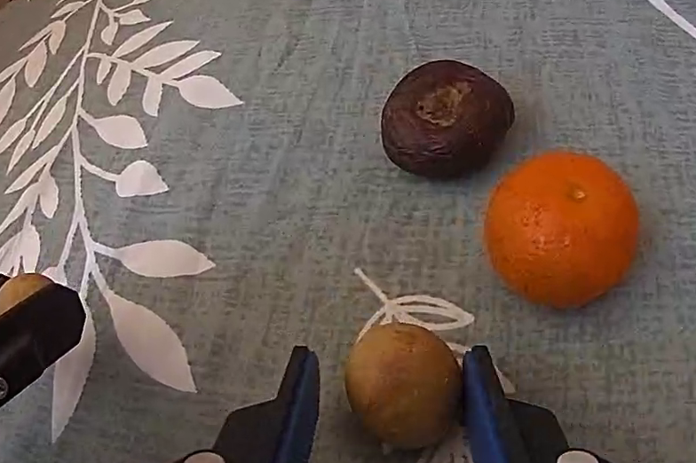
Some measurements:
For a person standing opposite the camera and facing it, which side of the orange fruit @ (561, 220) is the dark brown fruit @ (447, 116) on from their point of view, left or right? -> right
Which direction should the orange fruit @ (561, 220) be nudged, left or right, to bring it sideways toward the dark brown fruit @ (447, 116) in the picture? -> left
Viewed upside down, would the dark brown fruit @ (447, 116) look lower in the photo than the orange fruit @ (561, 220)? -> yes
